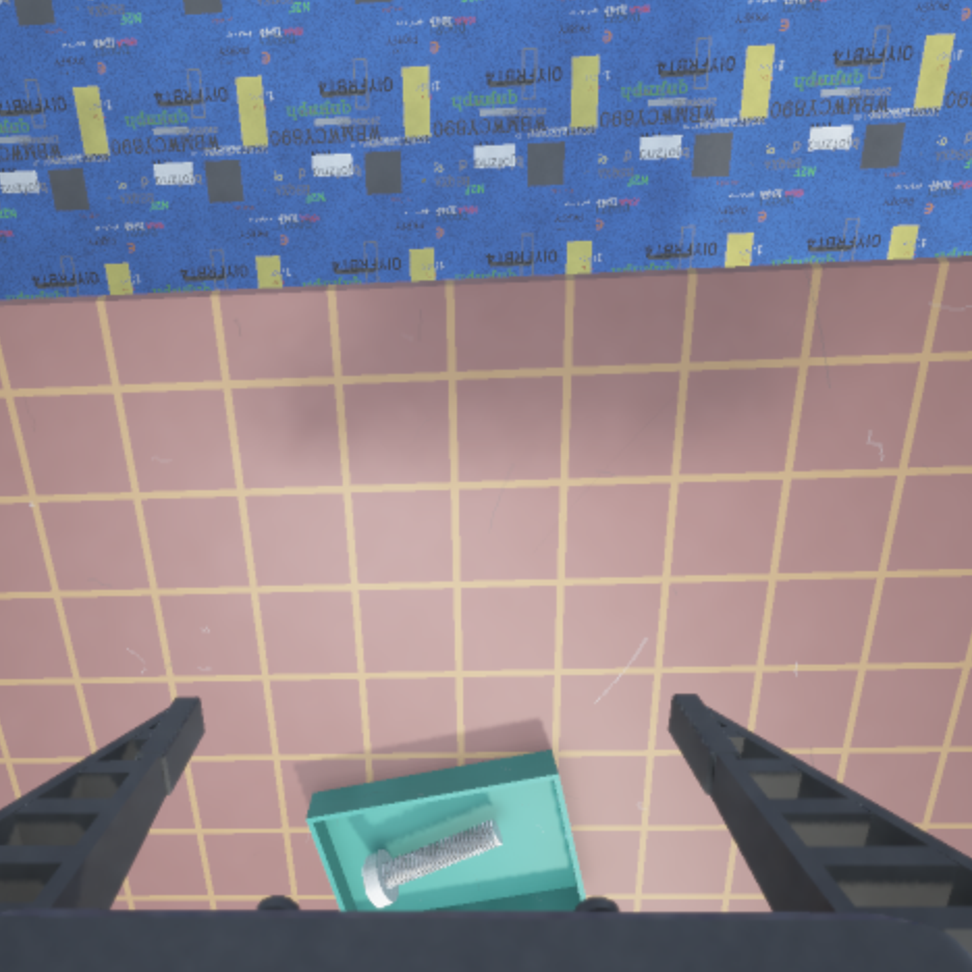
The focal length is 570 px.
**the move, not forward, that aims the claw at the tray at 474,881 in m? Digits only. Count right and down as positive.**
[0.020, 0.159]

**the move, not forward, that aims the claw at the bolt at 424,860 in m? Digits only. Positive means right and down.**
[-0.002, 0.133]

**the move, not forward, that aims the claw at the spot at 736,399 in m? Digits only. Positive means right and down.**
[0.102, -0.052]

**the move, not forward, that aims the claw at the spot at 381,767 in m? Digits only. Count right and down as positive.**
[-0.020, 0.102]

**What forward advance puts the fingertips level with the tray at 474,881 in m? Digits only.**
0.094

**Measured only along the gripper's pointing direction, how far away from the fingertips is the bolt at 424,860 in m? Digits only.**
0.081

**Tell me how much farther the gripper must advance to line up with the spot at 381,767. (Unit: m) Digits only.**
0.097

